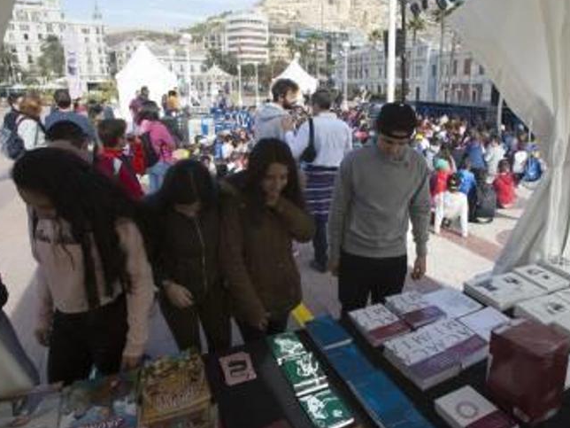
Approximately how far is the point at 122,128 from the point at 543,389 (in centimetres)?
370

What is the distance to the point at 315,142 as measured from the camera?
4.17 metres

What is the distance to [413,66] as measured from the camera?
52.8 m

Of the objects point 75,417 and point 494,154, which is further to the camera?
point 494,154

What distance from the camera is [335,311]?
12.4 feet

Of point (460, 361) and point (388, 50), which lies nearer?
point (460, 361)

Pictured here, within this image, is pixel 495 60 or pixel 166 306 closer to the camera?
pixel 166 306

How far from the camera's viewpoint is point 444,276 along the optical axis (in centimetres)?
450

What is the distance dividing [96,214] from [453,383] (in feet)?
4.64

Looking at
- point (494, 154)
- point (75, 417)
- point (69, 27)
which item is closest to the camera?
point (75, 417)

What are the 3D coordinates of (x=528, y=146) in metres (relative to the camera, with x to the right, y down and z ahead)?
(5.07, -1.40, 9.59)

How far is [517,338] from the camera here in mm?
1451

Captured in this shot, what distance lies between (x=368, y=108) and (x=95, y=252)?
68.7 ft

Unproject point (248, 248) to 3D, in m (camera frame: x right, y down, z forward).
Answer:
(-0.17, 0.16, 2.14)

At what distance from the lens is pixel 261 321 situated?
2160mm

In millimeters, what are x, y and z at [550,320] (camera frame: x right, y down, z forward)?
(1150, 459, 1996)

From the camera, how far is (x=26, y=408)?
5.02 ft

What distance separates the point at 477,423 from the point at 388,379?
0.32 m

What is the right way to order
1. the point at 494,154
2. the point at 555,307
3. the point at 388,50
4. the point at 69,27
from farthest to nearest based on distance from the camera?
the point at 69,27 > the point at 494,154 > the point at 388,50 > the point at 555,307

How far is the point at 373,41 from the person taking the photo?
6347cm

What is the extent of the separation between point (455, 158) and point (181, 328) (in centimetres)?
694

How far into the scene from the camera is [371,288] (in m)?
2.67

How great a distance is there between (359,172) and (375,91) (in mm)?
62861
